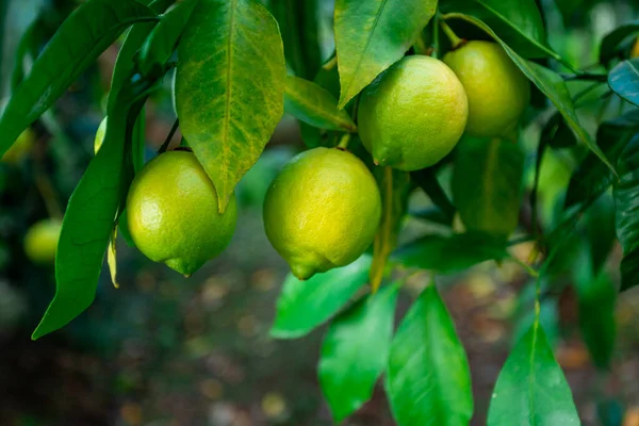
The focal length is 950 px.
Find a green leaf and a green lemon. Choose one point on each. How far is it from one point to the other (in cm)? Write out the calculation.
Green leaf: pixel (544, 85), depth ≈ 46.5 cm
Green lemon: pixel (322, 211), depth ≈ 46.0 cm
Gap in the image plane ≈ 12.6 cm
Depth gap = 46.5 - 46.0 = 0.5 cm
Total distance = sqrt(gap in the image plane^2 + depth gap^2) = sqrt(12.6^2 + 0.5^2) = 12.6 cm
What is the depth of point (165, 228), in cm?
44.9
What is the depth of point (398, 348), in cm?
61.4
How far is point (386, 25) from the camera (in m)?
0.458
